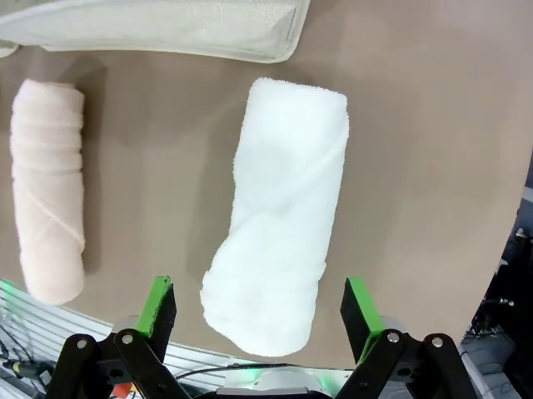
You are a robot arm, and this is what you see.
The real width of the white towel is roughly 7.4 cm.
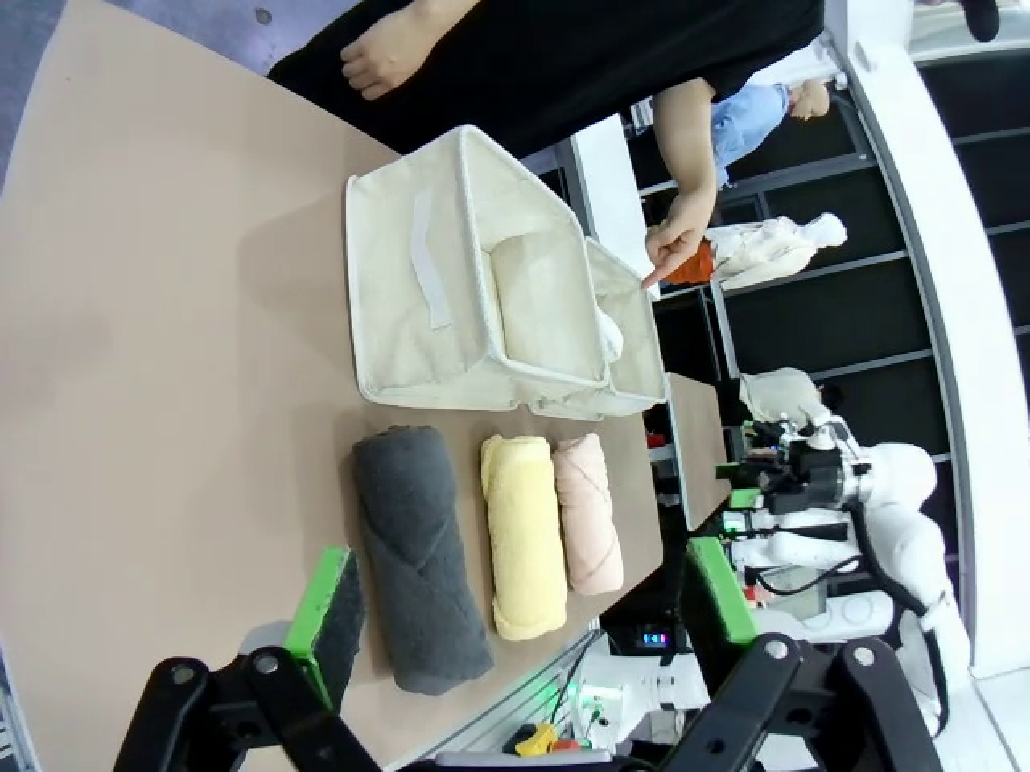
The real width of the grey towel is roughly 7.5 cm.
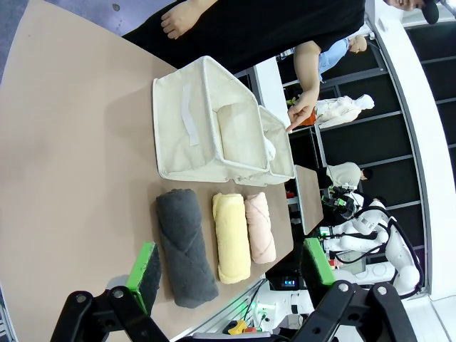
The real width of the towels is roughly 7.7 cm.
